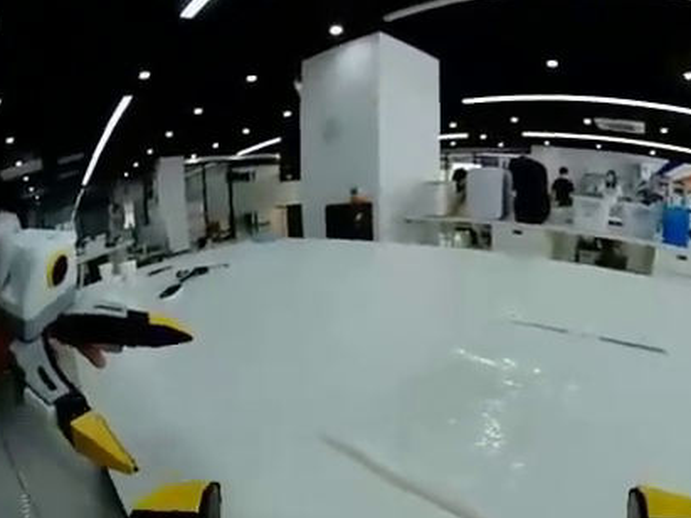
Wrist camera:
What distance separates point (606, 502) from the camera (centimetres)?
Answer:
15.7 centimetres
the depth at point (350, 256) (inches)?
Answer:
48.4 inches
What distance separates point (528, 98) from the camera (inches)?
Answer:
161.4 inches
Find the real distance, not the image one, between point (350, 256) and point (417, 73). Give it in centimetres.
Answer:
250.3 centimetres
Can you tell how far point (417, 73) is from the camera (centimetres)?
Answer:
293.4 centimetres
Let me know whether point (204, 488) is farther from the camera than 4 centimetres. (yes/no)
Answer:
yes
